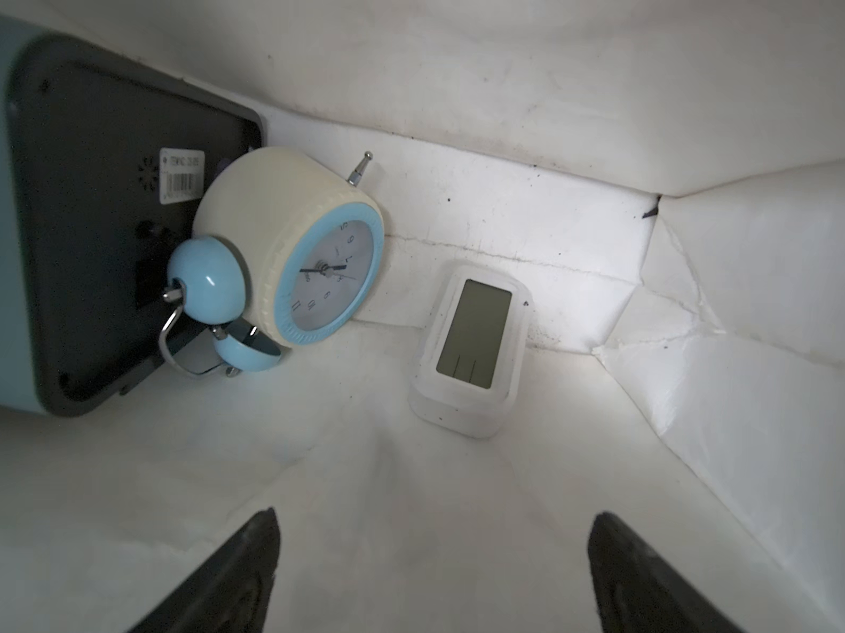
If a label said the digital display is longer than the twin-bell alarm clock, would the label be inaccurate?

Yes.

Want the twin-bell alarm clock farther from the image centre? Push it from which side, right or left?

Right.

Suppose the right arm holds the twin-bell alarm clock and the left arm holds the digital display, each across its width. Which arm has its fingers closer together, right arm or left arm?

Left arm.

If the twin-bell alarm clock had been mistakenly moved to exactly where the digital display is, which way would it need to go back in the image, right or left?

Left.

